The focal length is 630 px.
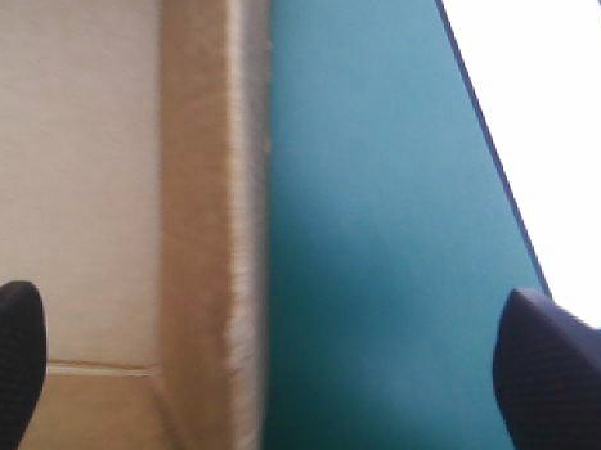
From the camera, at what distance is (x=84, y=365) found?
23.7 cm

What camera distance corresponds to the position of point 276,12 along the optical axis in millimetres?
232

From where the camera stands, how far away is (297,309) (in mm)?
237

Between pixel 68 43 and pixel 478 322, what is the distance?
183 mm

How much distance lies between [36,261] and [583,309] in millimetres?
202

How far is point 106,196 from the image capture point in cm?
23.5

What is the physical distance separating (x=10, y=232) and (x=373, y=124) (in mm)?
142

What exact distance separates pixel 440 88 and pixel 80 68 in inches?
5.34

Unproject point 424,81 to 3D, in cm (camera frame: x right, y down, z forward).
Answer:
(4.6, -5.3, 23.6)

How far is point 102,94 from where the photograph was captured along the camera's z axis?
0.233m

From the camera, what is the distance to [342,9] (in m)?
0.234

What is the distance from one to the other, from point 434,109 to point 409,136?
1.4cm

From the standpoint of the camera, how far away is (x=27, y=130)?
0.767ft

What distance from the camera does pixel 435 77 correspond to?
0.236 meters

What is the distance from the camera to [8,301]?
10.6 cm

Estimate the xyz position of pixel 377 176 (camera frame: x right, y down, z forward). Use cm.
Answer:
(2.9, -1.8, 23.6)

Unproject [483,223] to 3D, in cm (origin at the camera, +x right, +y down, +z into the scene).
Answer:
(6.6, -0.1, 23.8)

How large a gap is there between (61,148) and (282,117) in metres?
0.084
